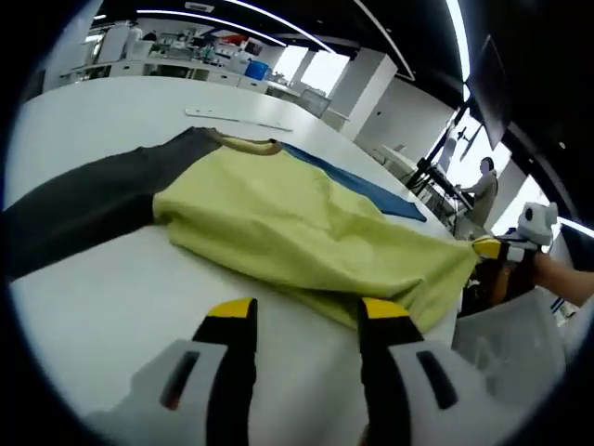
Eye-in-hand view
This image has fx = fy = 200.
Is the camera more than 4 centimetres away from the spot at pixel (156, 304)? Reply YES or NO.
YES
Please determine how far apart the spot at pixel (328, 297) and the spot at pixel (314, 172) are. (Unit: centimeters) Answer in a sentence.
The vector from the spot at pixel (328, 297) to the spot at pixel (314, 172) has a length of 23.2 centimetres.
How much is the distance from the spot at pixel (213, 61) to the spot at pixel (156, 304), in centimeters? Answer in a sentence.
The distance from the spot at pixel (213, 61) to the spot at pixel (156, 304) is 691.7 centimetres.
